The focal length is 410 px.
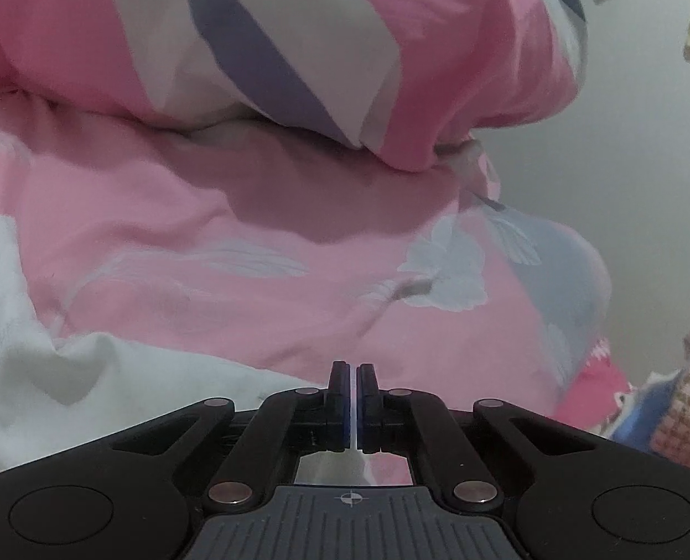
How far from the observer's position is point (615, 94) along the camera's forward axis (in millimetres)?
1085

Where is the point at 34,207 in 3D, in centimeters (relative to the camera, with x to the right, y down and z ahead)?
(-17.0, -3.9, 17.7)

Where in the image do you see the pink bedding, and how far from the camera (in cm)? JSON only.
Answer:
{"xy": [241, 244], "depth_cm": 23.6}

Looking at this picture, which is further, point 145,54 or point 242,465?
point 145,54

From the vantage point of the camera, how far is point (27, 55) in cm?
19.4

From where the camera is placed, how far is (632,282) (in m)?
1.053

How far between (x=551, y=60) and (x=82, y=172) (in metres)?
0.352

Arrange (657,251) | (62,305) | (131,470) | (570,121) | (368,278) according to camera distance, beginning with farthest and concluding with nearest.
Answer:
(570,121), (657,251), (368,278), (62,305), (131,470)

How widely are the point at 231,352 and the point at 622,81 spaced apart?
150.6cm

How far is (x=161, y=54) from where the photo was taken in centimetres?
21.3

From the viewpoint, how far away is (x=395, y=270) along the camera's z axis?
10.87 inches

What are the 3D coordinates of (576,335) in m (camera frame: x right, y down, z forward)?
(0.214, 0.052, 0.339)

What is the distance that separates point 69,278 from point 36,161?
4.22 inches

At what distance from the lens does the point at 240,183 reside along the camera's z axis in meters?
0.271

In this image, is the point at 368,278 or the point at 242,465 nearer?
the point at 242,465

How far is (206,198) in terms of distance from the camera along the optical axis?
240 mm

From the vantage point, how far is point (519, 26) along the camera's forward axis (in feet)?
0.728

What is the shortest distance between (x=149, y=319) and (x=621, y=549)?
7.45 inches
